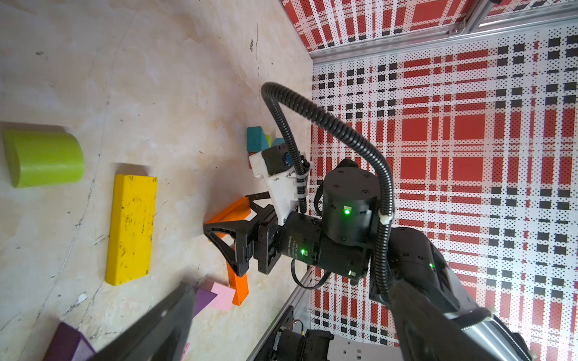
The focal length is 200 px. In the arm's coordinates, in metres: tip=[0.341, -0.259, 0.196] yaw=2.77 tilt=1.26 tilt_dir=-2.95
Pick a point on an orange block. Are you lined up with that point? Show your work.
Orange block: pixel (241, 291)
Where the gripper would land, going straight down: (80, 253)
Error right in the picture ≈ 0.204 m
Error up in the picture ≈ -0.110 m
Picture right, in the arm's axes = (cos(yaw), sin(yaw)) = (cos(2.77), sin(2.77)) = (-0.932, 0.363)
Picture up, in the arm's axes = (-sin(yaw), cos(yaw)) = (-0.363, -0.932)
Move = error right * picture right + error up * picture up = 0.204 * (-0.932, 0.363) + (-0.110) * (-0.363, -0.932) = (-0.150, 0.177) m
New position = tip + move = (0.341, -0.259) + (-0.150, 0.177) = (0.191, -0.082) m
Distance to move = sqrt((-0.150)^2 + 0.177^2) = 0.232 m
Lined up (within 0.02 m)? 0.232 >= 0.02, so no
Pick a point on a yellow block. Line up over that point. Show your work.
Yellow block: pixel (135, 188)
Where the gripper would land, going straight down: (80, 253)
Error right in the picture ≈ 0.027 m
Error up in the picture ≈ 0.048 m
Picture right, in the arm's axes = (cos(yaw), sin(yaw)) = (cos(2.77), sin(2.77)) = (-0.932, 0.363)
Picture up, in the arm's axes = (-sin(yaw), cos(yaw)) = (-0.363, -0.932)
Move = error right * picture right + error up * picture up = 0.027 * (-0.932, 0.363) + 0.048 * (-0.363, -0.932) = (-0.043, -0.035) m
New position = tip + move = (0.341, -0.259) + (-0.043, -0.035) = (0.298, -0.294) m
Distance to move = sqrt((-0.043)^2 + (-0.035)^2) = 0.055 m
Already lined up (within 0.02 m)? 0.055 >= 0.02, so no
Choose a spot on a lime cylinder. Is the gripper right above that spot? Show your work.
Lime cylinder: pixel (51, 154)
Where the gripper would land, going straight down: (80, 253)
Error right in the picture ≈ -0.027 m
Error up in the picture ≈ 0.068 m
Picture right, in the arm's axes = (cos(yaw), sin(yaw)) = (cos(2.77), sin(2.77)) = (-0.932, 0.363)
Picture up, in the arm's axes = (-sin(yaw), cos(yaw)) = (-0.363, -0.932)
Move = error right * picture right + error up * picture up = -0.027 * (-0.932, 0.363) + 0.068 * (-0.363, -0.932) = (0.000, -0.073) m
New position = tip + move = (0.341, -0.259) + (0.000, -0.073) = (0.341, -0.332) m
Distance to move = sqrt(0.000^2 + (-0.073)^2) = 0.073 m
Lined up (within 0.02 m)? 0.073 >= 0.02, so no
